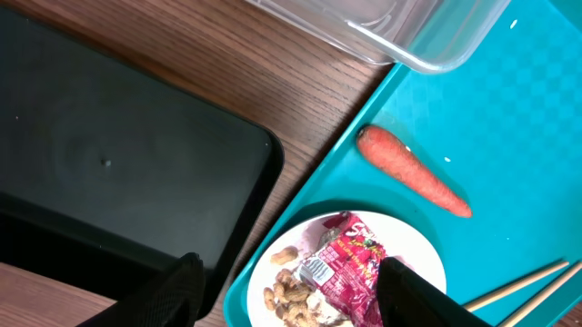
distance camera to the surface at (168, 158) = 25.2 centimetres
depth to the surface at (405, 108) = 24.7 centimetres
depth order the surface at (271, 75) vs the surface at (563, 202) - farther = The surface at (563, 202)
